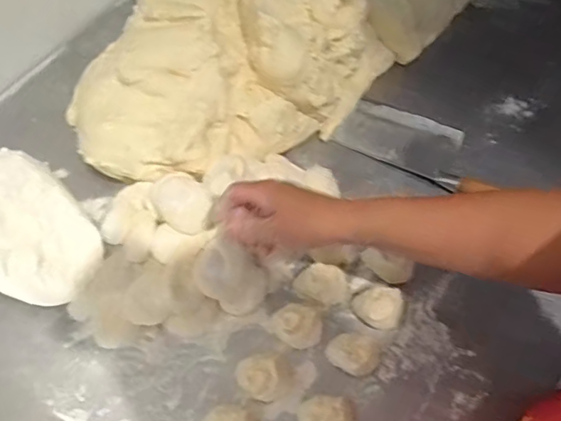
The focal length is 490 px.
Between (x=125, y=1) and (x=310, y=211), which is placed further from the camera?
(x=125, y=1)

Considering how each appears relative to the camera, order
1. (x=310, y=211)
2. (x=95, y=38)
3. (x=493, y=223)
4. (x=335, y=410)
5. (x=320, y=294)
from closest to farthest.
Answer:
1. (x=493, y=223)
2. (x=310, y=211)
3. (x=335, y=410)
4. (x=320, y=294)
5. (x=95, y=38)

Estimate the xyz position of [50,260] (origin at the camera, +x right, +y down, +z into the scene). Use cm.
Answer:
(-26.1, 5.7, 55.8)

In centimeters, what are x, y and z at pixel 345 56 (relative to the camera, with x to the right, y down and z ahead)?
(8.3, -19.6, 62.7)

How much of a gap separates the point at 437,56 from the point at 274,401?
591 mm

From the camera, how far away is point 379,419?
20.56 inches

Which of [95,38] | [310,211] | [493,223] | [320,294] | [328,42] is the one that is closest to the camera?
[493,223]

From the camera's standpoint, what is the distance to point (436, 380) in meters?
0.54

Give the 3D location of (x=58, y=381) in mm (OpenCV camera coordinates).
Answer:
(-235, 181, 523)

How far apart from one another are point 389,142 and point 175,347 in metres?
0.38

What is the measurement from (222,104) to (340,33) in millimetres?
173

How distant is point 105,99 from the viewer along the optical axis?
592 millimetres

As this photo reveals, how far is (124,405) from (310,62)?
43.6 centimetres

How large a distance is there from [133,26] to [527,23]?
2.024 feet

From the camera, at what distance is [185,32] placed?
1.912 ft

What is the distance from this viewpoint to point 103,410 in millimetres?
513

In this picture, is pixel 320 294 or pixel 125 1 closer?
pixel 320 294

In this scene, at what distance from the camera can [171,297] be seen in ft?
1.73

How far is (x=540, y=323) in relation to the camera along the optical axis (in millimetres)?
578

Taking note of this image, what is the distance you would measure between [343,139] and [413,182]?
110 mm

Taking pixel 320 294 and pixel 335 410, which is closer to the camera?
pixel 335 410

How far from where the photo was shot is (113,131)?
585 mm

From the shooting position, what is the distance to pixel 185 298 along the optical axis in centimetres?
51.8
